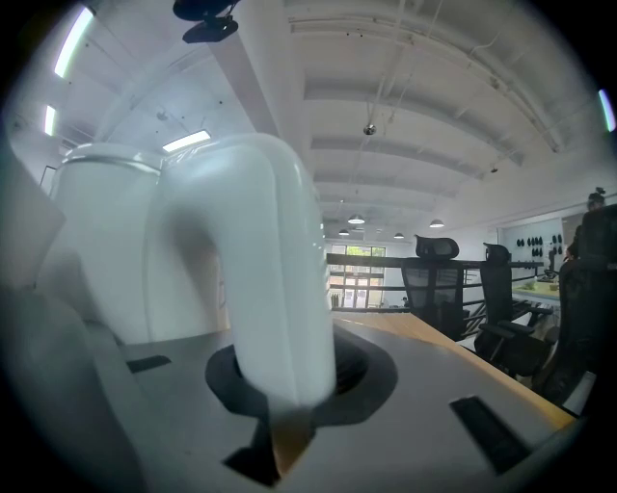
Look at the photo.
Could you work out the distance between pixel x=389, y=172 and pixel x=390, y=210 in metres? Around 2.10 m.
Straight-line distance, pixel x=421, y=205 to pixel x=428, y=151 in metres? 2.83 m or so.
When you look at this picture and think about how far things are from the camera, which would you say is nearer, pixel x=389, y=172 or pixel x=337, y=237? Looks like pixel x=389, y=172.
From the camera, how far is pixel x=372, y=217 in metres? Depth: 5.90 m.
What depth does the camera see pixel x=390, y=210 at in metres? Pixel x=390, y=210 sits about 5.63 m away.
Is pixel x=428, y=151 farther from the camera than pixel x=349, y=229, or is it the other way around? Probably pixel x=349, y=229.
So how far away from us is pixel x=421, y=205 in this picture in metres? The camera is 4.97 m from pixel x=421, y=205.
